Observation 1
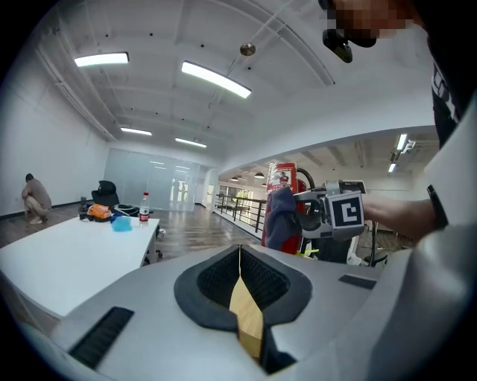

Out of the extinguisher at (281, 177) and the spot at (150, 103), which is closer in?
the extinguisher at (281, 177)
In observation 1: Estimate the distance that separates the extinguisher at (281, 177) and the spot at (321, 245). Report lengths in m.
0.83 m
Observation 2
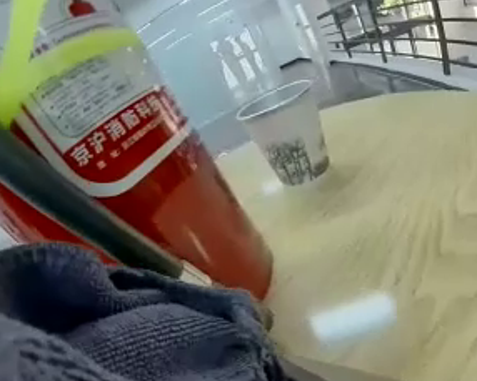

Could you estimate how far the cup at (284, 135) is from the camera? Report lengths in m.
0.23 m
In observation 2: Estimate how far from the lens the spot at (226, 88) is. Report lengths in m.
5.14 m
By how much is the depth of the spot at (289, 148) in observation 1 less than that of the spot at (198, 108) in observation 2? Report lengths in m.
3.00 m
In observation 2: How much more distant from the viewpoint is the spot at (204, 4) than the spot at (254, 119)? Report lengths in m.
4.14 m
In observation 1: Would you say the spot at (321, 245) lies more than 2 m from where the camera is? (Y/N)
N
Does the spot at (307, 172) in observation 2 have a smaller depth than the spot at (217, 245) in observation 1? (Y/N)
Y
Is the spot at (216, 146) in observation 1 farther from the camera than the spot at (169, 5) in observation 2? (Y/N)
Y
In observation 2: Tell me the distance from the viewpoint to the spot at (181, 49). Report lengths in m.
4.81 m
